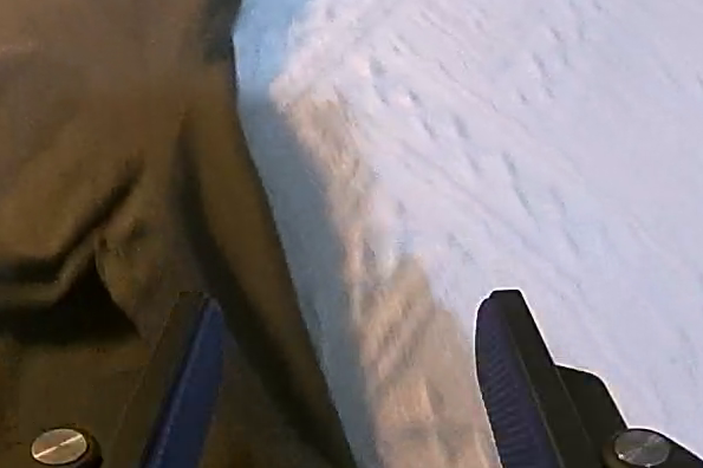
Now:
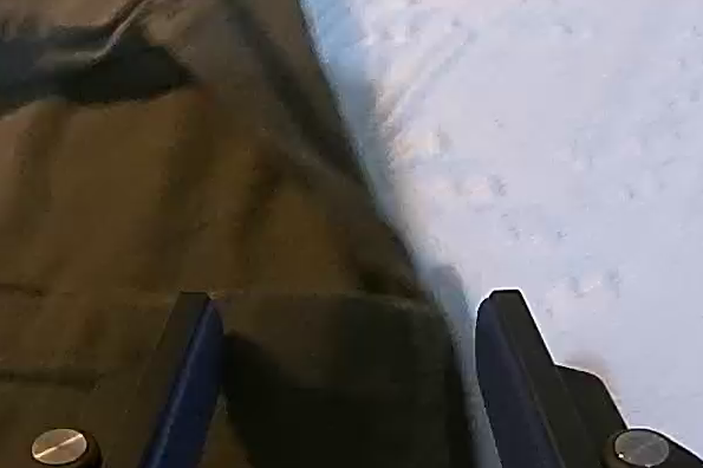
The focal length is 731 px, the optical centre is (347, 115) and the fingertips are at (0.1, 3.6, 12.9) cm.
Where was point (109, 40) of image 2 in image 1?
[60, 277]
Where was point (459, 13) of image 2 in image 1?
[453, 225]
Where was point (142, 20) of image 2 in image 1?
[95, 261]
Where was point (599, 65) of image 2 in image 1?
[610, 289]
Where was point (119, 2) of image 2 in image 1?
[71, 221]
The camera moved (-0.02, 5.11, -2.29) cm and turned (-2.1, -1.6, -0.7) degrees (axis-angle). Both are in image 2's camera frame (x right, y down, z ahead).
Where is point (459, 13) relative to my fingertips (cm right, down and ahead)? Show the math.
Match in image 1: (453, 225)
Lens distortion: small
With the camera's turn undone = (453, 225) rotated by (2.1, 1.6, 0.7) degrees = (472, 200)
Parallax in y = 200 - 13 = 187 px
Pixels from centre = 200 - 115 = 85 px
Depth = (focal length * move down - pixels from centre * move ahead) / parallax = (731 * 5.11 - 85 * (-2.29)) / 187 = (3735.41 - (-194.65)) / 187 = 3930.06 / 187 = 21.0 cm
Right of the camera = (x - centre x) * depth / focal length = (459 - 347) * 21.0 / 731 = 3.2 cm
Down from the camera = (y - centre y) * depth / focal length = (13 - 115) * 21.0 / 731 = -2.9 cm
From the fingertips = (right, down, depth) - fingertips = (3.2, -2.9, 21.0) - (0.1, 3.6, 12.9) = (3.1, -6.5, 8.1) cm
Between the fingers? no
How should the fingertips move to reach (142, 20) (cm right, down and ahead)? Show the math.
Match in image 1: (95, 261)
Lens distortion: large, but it mostly cancels out here
With the camera's turn undone = (95, 261) rotated by (2.1, 1.6, 0.7) degrees = (118, 229)
Parallax in y = 229 - 20 = 209 px
Pixels from centre = 229 - 115 = 114 px
Depth = (focal length * move down - pixels from centre * move ahead) / parallax = (731 * 5.11 - 114 * (-2.29)) / 209 = (3735.41 - (-261.06)) / 209 = 3996.47 / 209 = 19.1 cm
Right of the camera: about -5.6 cm
Down from the camera: about -2.6 cm
From the fingertips = (right, down, depth) - fingertips = (-5.6, -2.6, 19.1) - (0.1, 3.6, 12.9) = (-5.7, -6.2, 6.2) cm
Between the fingers? no
